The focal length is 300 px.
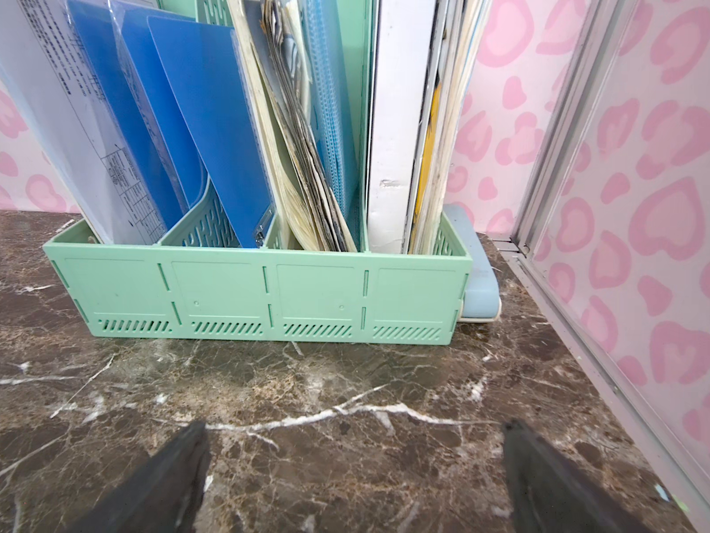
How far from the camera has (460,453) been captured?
8.09 inches

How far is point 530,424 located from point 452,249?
141 millimetres

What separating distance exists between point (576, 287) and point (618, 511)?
0.423m

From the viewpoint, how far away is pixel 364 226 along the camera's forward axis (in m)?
0.277

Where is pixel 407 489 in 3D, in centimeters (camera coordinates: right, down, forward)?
(3.3, 13.0, 18.7)

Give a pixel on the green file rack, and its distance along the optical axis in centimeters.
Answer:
(254, 296), 25.0 centimeters

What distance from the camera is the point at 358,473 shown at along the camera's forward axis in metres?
0.193

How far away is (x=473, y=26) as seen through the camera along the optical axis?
216 millimetres

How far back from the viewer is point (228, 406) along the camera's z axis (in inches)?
8.83

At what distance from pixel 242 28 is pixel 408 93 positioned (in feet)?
0.422

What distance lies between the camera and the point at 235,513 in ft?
0.567

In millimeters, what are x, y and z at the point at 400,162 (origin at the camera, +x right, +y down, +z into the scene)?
(42, -89, 276)

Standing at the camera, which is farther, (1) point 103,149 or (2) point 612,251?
(2) point 612,251

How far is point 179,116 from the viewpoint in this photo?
256 millimetres

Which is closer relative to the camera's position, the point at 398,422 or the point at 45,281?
the point at 398,422

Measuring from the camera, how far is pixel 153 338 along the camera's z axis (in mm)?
273

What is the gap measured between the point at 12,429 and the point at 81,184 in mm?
163
